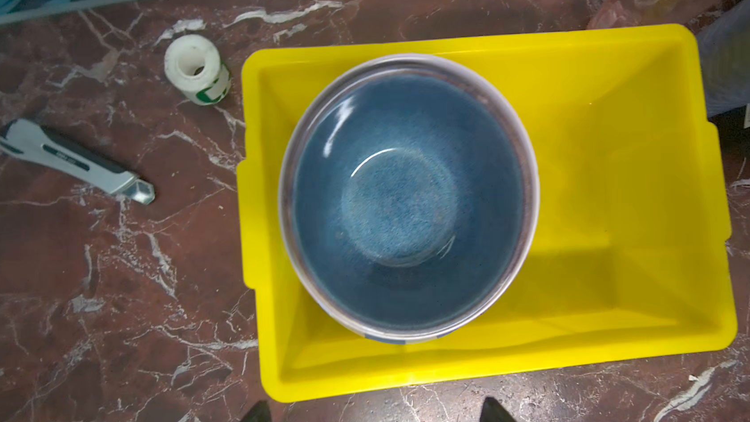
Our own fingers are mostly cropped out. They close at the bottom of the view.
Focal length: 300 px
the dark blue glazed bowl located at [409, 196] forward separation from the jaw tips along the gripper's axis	15.4 centimeters.
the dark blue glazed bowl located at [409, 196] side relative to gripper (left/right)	Right.
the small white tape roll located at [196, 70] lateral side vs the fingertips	Left.
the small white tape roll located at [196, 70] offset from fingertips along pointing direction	28.3 centimeters.
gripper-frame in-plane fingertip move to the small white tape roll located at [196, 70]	Left 17.7 centimeters, then up 9.7 centimeters.
